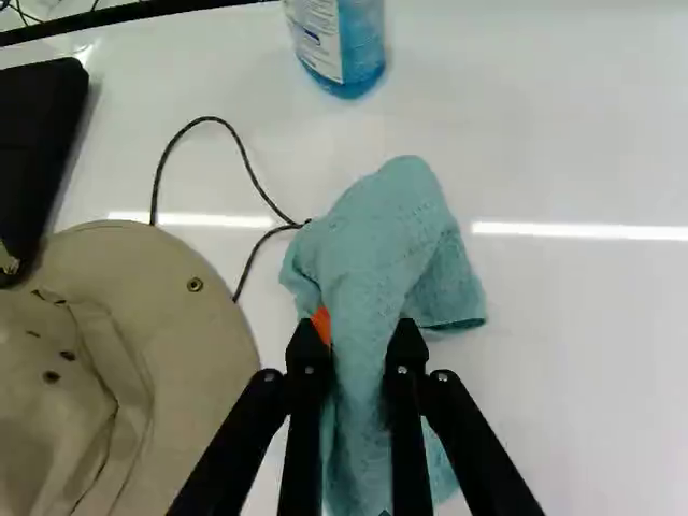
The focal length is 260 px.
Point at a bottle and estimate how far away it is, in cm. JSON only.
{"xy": [342, 37], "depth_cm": 20.3}
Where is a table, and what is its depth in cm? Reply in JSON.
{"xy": [586, 356], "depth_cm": 18.6}
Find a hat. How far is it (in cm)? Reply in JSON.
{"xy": [177, 324], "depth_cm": 21.2}
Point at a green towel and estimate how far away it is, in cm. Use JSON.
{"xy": [378, 242], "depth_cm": 11.9}
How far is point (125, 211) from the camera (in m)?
0.253
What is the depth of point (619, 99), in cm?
23.3
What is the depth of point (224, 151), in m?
0.258
